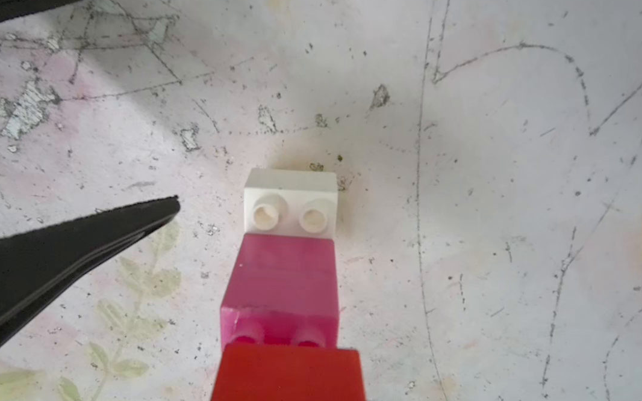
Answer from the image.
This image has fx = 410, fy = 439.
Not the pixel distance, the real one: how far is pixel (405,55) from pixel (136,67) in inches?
4.6 inches

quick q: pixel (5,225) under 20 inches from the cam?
Yep

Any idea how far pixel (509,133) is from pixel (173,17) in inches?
6.0 inches

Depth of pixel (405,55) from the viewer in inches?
6.9 inches

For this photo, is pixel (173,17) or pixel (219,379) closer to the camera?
Pixel (219,379)

